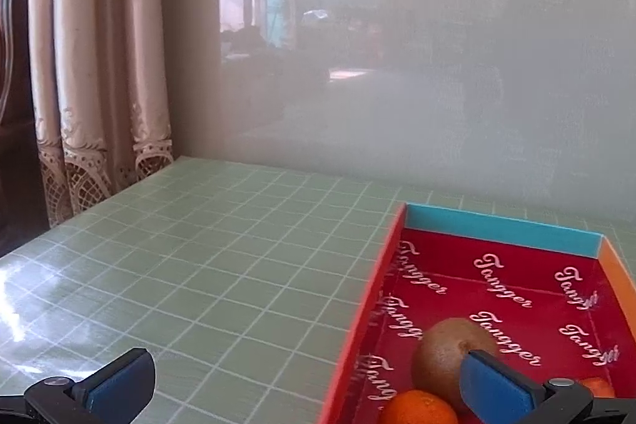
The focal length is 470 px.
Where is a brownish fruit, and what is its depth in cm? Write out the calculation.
Position in the image: (446, 343)
Edge pixels: (432, 393), (473, 322)
Span in pixels = √((473 − 432)² + (393 − 322)²) = 82 px
Actual span ≈ 3.8 cm
Depth = focal length × actual span ÷ span in pixels = 470 × 3.8 ÷ 82 = 21.8 cm
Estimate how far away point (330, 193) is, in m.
0.521
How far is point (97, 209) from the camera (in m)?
0.471
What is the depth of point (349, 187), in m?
0.538
